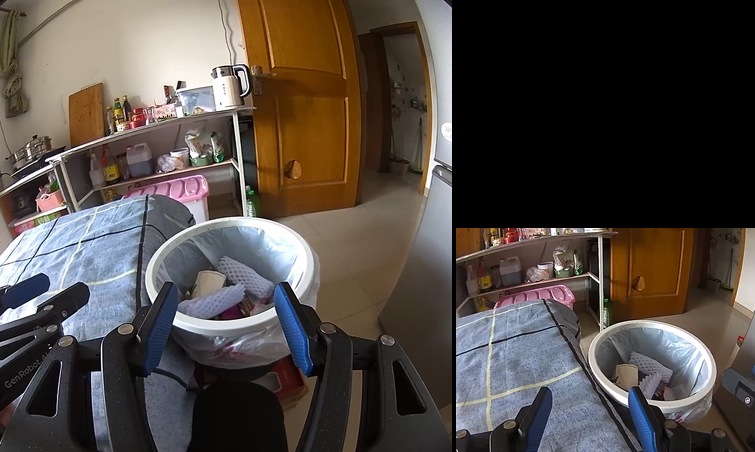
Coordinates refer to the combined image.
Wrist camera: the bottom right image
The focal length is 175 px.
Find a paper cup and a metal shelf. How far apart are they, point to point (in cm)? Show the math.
Paper cup: pixel (625, 374), depth ≈ 35.2 cm
Metal shelf: pixel (600, 269), depth ≈ 101.9 cm
Difference across the image ≈ 53.2 cm
Depth difference = 101.9 − 35.2 = 66.7 cm
Total distance = √(difference across the image² + depth difference²) = √(53.2² + 66.7²) = 85.3 cm
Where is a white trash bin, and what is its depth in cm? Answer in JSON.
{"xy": [711, 361], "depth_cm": 26.9}
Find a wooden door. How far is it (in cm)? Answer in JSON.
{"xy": [649, 232], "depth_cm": 104.2}
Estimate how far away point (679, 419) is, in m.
0.224
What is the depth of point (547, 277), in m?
1.213
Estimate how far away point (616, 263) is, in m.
1.154
